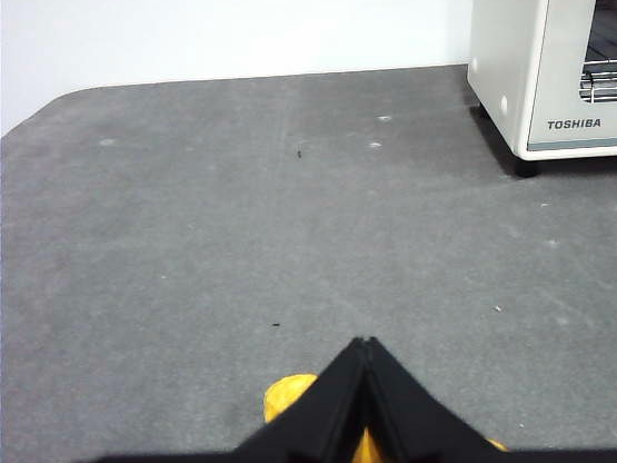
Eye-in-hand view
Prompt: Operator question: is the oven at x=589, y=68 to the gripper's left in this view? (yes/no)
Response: No

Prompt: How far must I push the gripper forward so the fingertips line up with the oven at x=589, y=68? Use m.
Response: 0.282

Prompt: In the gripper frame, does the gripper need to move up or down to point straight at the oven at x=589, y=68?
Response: up

